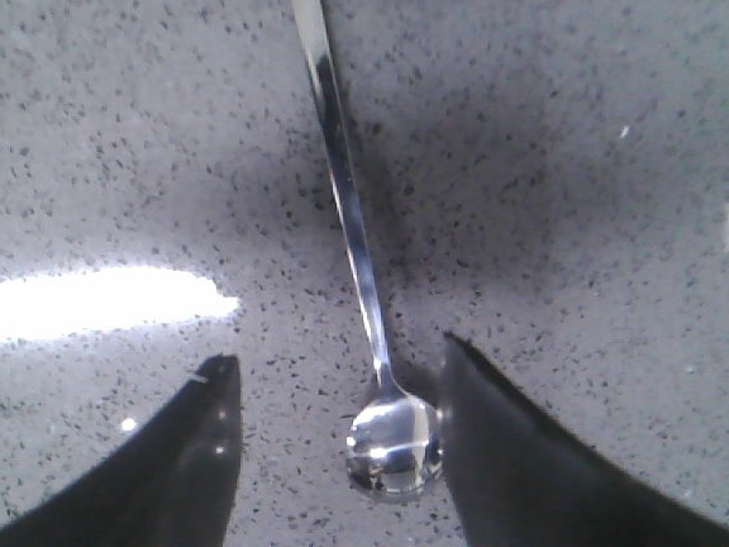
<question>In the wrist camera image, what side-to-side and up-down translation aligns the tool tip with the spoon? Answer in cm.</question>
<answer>right: 1.7, then down: 6.8</answer>
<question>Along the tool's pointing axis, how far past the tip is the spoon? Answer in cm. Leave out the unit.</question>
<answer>7.1</answer>
